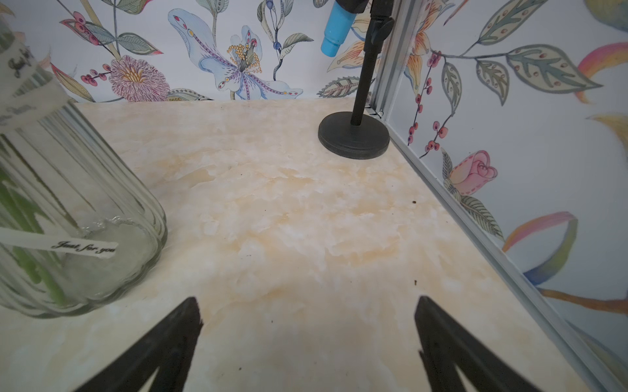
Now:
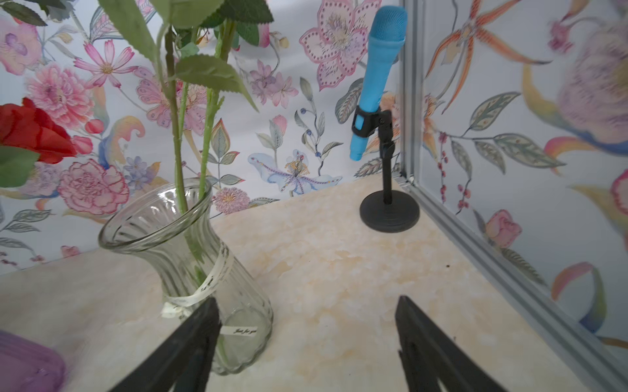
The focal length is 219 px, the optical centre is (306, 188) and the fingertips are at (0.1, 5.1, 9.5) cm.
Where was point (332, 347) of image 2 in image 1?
[253, 284]
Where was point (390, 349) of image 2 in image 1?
[334, 289]
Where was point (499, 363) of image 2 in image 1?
[462, 312]
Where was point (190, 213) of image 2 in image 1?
out of view
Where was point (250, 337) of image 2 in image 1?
[99, 258]
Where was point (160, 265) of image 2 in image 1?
out of view
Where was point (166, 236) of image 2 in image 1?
out of view
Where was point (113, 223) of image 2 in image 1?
out of view
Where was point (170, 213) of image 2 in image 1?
out of view
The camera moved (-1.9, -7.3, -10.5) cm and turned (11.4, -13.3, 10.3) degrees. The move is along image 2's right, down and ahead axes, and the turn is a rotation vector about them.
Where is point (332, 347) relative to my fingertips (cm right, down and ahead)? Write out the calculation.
Match in image 1: (253, 284)
Lens distortion: small
Without the rotation = (253, 284) rotated by (-11.4, 13.3, -10.3) degrees = (325, 343)
Parallax in x = 325 - 332 = -7 px, too small to triangulate
Depth ≈ 27.6 cm
Right of the camera ≈ 3.3 cm
Down from the camera ≈ 18.8 cm
Offset = (right, down, depth) - fingertips = (3.3, 18.8, 27.6) - (0.1, 5.1, 9.5) = (3.2, 13.7, 18.1) cm
Between the fingers? no
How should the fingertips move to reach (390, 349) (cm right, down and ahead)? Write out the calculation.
Match in image 1: (334, 289)
Lens distortion: small
Without the rotation = (334, 289) rotated by (-11.4, 13.3, -10.3) degrees = (422, 345)
Parallax in x = 422 - 390 = 32 px
Pixels from centre = 422 - 306 = 116 px
Depth = (focal length * move right - pixels from centre * move ahead) / parallax = (219 * (-1.9) - 116 * (-10.5)) / 32 = (-416.1 - (-1218)) / 32 = 801.9 / 32 = 25.1 cm
Right of the camera ≈ 9.6 cm
Down from the camera ≈ 17.2 cm
Offset = (right, down, depth) - fingertips = (9.6, 17.2, 25.1) - (0.1, 5.1, 9.5) = (9.5, 12.1, 15.6) cm
Between the fingers? no
